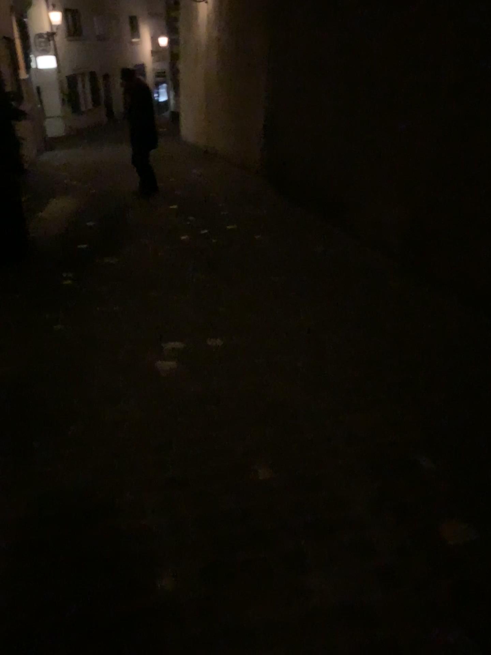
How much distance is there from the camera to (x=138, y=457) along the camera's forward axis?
2.09 metres

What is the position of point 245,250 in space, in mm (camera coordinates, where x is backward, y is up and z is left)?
(-4684, 600, -9)

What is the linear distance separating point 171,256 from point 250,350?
1838 mm

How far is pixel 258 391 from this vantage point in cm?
255

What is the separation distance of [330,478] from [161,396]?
2.99ft

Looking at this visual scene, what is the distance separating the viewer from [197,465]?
2.05 m

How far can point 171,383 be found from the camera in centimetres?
263

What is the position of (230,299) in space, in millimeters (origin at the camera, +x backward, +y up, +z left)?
(-3652, 141, 96)

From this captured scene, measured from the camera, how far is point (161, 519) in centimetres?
178

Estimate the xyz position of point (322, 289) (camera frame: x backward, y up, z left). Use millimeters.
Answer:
(-3742, 215, -535)

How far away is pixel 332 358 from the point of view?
282 centimetres

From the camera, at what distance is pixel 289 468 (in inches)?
80.1

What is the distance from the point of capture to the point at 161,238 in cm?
495

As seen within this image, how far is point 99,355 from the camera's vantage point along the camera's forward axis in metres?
2.92
